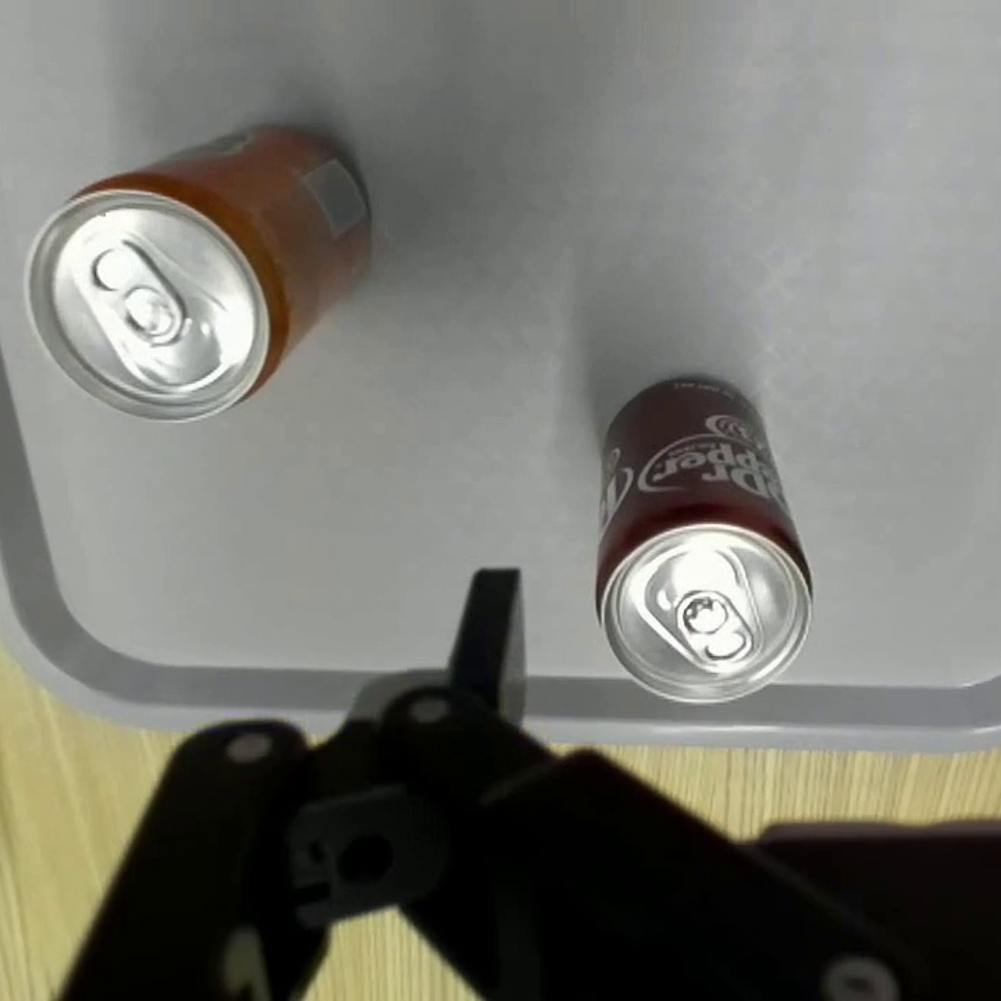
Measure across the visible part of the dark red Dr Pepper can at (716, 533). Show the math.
Real span: about 5.0 cm
Edge pixels: (598, 572), (787, 511)
Span in the image = sqrt((787 - 598)^2 + (572 - 511)^2) = 199 px
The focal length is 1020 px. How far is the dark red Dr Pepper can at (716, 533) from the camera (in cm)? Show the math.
Depth = focal length * real span / span in the image = 1020 * 5.0 / 199 = 25.6 cm
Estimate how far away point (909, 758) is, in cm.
41.3
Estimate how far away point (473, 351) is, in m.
0.341
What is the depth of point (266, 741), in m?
0.109
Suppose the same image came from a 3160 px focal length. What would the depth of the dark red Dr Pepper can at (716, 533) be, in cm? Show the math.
Depth = focal length * real span / span in the image = 3160 * 5.0 / 199 = 79.4 cm
